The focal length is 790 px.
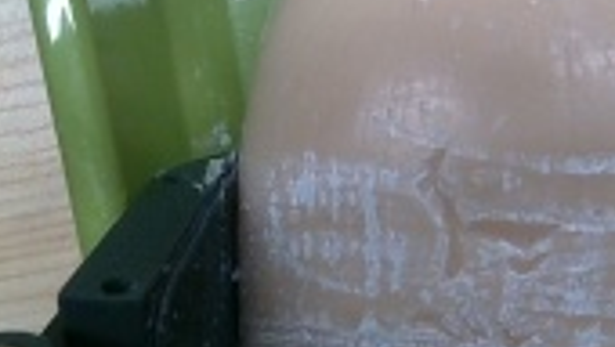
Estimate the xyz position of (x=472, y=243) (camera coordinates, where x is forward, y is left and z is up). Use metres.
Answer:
(0.074, -0.016, -0.007)

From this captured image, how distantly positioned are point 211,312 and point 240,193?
0.013 meters

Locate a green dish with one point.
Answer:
(99, 110)

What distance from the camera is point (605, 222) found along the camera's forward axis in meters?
0.073

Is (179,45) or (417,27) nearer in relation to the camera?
(417,27)

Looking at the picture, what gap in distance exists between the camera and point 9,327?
0.138m

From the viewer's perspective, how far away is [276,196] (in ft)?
0.269

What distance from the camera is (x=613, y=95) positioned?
0.238 ft

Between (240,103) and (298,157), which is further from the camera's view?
(240,103)

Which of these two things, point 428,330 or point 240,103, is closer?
point 428,330

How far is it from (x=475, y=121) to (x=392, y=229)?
0.043 ft

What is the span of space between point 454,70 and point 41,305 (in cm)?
9.1

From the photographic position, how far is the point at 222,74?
0.361 feet

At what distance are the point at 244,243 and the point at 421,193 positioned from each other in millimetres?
22

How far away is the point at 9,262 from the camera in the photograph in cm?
13.7

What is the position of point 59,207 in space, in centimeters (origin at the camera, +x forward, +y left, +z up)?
(13.5, 4.1, -0.6)

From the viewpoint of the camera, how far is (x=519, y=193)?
0.241 ft

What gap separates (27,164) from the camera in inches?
5.33
